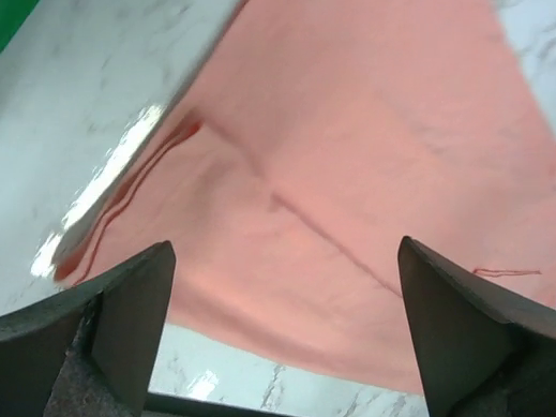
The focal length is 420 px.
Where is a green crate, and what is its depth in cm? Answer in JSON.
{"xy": [5, 8], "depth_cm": 12.8}
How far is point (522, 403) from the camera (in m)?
0.07
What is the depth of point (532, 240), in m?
0.54
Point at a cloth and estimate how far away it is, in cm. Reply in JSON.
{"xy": [360, 114], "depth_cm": 30.0}
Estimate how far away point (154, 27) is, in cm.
20.8
